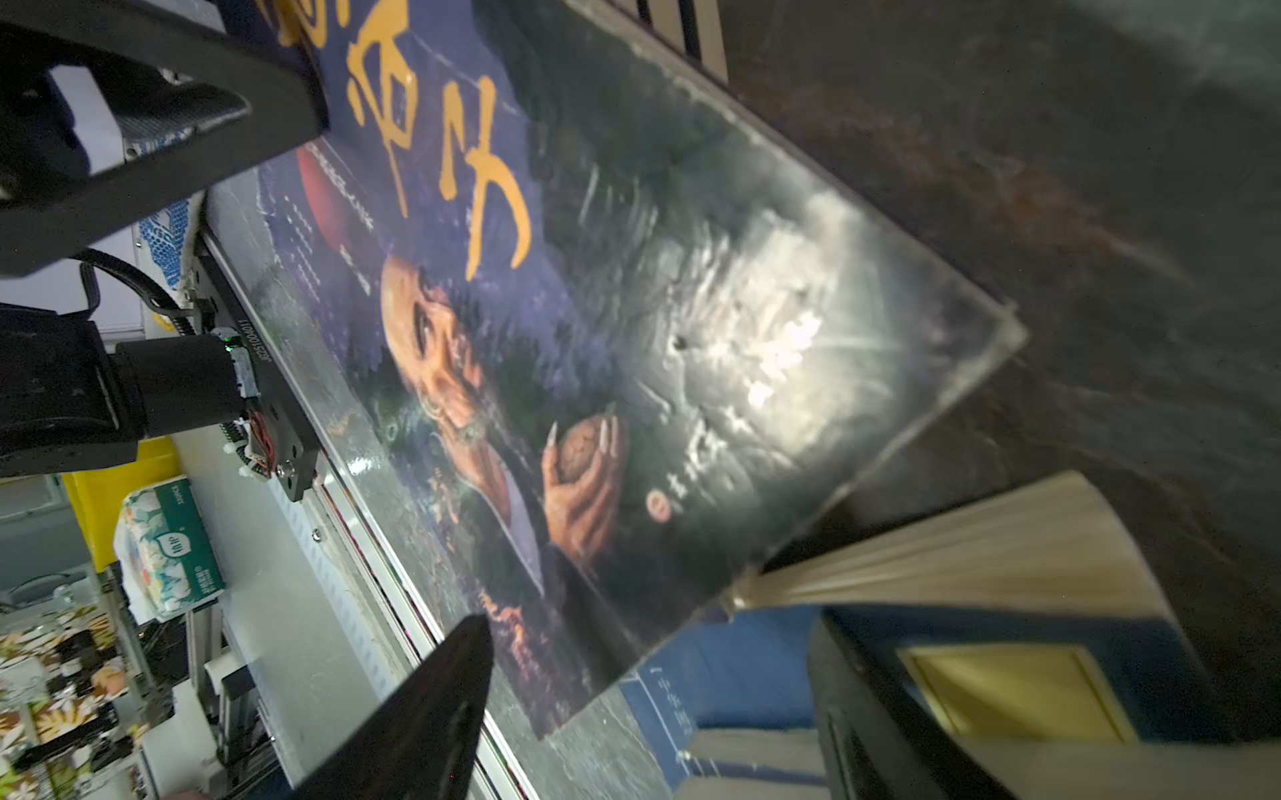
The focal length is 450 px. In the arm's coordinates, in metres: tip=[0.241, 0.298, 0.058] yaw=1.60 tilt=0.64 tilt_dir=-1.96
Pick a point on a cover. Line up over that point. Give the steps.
Cover: pixel (642, 337)
Spot straight below the gripper: (641, 641)
Gap right in the picture ≈ 0.005 m
Gap up in the picture ≈ 0.061 m
Picture right, in the arm's axes = (cos(yaw), sin(yaw)) = (cos(1.60), sin(1.60)) = (-0.029, 1.000)
Picture up, in the arm's axes = (-sin(yaw), cos(yaw)) = (-1.000, -0.029)
Move = gap right × picture right + gap up × picture up = 0.005 × (-0.029, 1.000) + 0.061 × (-1.000, -0.029) = (-0.061, 0.003) m
Target = tip + move = (0.241, 0.298) + (-0.061, 0.003) = (0.180, 0.301) m
Length of the move = √((-0.061)² + 0.003²) = 0.061 m
Already lined up (within 0.02 m)? 0.061 ≥ 0.02, so no
